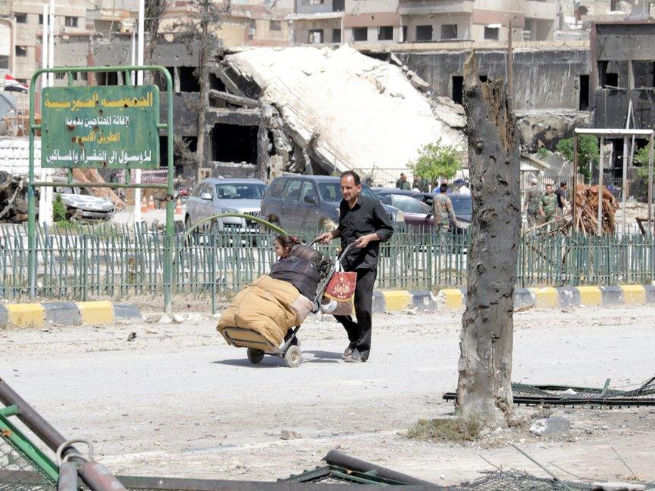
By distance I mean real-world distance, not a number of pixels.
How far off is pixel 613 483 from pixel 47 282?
988 centimetres

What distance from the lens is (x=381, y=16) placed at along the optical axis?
7717cm

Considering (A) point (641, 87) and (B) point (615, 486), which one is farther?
(A) point (641, 87)

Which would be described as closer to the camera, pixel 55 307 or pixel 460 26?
pixel 55 307

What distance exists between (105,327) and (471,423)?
723cm

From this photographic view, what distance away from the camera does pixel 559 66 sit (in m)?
57.4

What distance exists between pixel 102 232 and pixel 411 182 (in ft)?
128

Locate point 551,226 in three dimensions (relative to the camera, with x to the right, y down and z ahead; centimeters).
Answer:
(474, -41, 2439)

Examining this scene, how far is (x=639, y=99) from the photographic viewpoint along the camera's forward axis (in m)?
53.2

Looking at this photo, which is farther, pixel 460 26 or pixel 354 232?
pixel 460 26

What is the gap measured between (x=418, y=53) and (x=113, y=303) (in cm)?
4838

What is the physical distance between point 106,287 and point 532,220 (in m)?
14.2

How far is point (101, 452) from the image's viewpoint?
690 centimetres

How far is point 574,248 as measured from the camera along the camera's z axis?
17.8 meters

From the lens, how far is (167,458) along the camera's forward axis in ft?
22.0

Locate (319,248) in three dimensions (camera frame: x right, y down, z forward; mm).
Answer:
(-113, 46, 15657)

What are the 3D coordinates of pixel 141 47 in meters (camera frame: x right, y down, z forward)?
(-4.78, -5.08, 29.64)

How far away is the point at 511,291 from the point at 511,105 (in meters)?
1.26

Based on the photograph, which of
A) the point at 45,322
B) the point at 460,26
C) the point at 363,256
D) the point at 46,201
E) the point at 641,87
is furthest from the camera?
the point at 460,26

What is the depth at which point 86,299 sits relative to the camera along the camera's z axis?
14.6 meters

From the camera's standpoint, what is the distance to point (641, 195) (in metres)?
50.3

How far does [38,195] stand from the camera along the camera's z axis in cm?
3387

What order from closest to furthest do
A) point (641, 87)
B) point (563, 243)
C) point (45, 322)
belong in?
point (45, 322)
point (563, 243)
point (641, 87)
